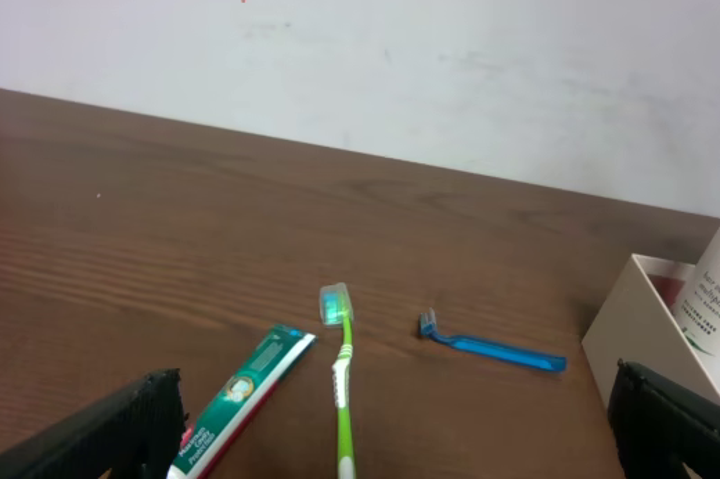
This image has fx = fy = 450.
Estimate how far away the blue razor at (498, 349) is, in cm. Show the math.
Actual size: about 10.9 cm
Edges: (420, 320), (560, 372)
Apparent size = sqrt((560 - 420)^2 + (372 - 320)^2) = 149 px
Depth = focal length * actual size / apparent size = 450 * 10.9 / 149 = 32.9 cm
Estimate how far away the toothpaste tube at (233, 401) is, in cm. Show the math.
Actual size: about 2.2 cm
Edges: (221, 391), (251, 415)
Apparent size = sqrt((251 - 221)^2 + (415 - 391)^2) = 38 px
Depth = focal length * actual size / apparent size = 450 * 2.2 / 38 = 26.1 cm
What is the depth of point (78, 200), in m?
0.409
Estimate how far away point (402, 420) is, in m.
0.277
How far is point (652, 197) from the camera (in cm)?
62.8
